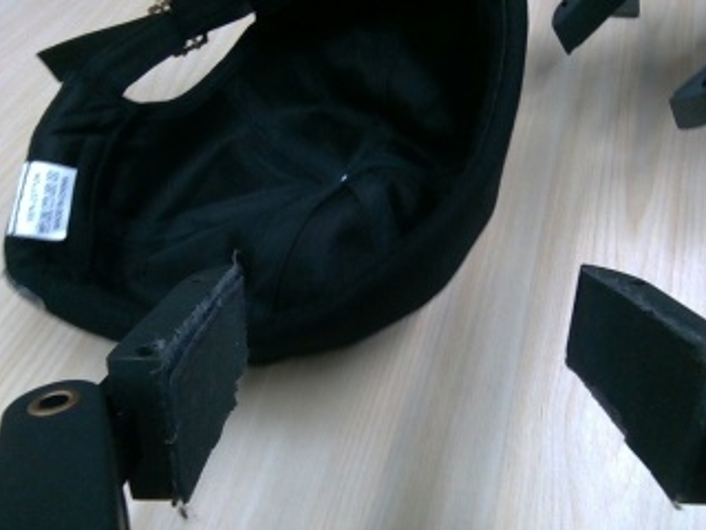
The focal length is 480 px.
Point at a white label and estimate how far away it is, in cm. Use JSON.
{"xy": [40, 199], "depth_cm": 19.1}
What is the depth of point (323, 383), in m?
0.190
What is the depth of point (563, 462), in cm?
16.7
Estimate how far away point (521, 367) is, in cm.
18.6
